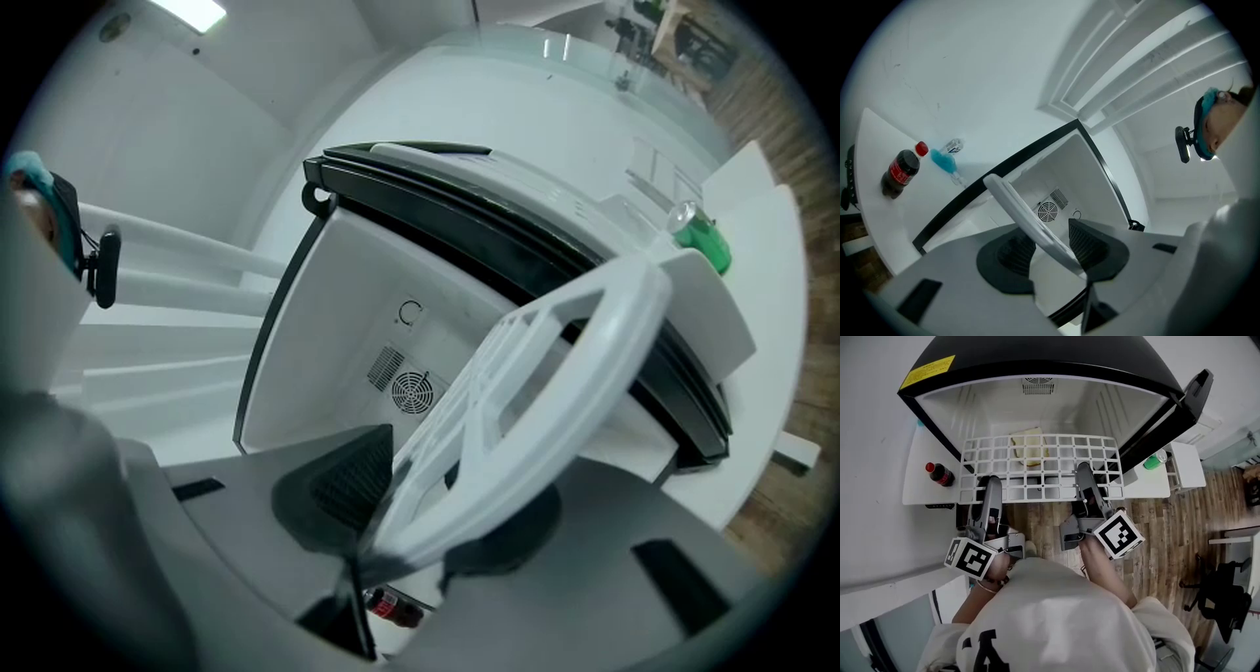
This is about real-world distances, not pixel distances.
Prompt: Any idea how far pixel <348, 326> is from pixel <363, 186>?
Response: 227 millimeters or so.

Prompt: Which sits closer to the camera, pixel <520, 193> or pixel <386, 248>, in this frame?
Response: That's pixel <520, 193>.

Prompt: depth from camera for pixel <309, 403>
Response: Maybe 336 millimeters.

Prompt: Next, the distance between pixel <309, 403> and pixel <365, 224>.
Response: Around 330 millimeters.

